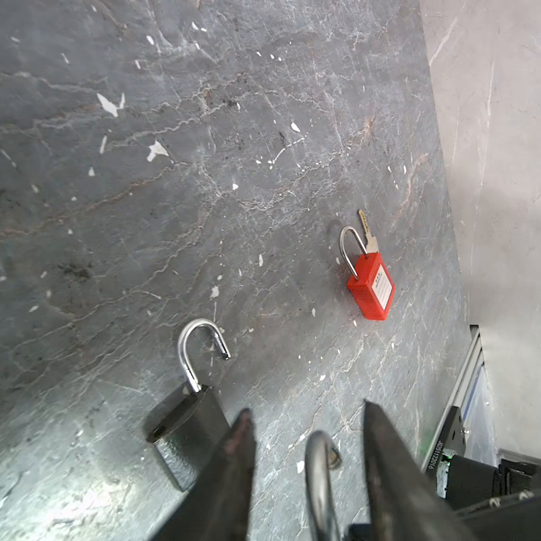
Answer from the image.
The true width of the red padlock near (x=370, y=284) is 3.7 centimeters.
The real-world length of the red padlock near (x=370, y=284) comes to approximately 8.5 centimeters.
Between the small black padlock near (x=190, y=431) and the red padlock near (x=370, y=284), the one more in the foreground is the small black padlock.
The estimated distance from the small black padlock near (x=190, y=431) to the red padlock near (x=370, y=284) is 16.8 centimeters.
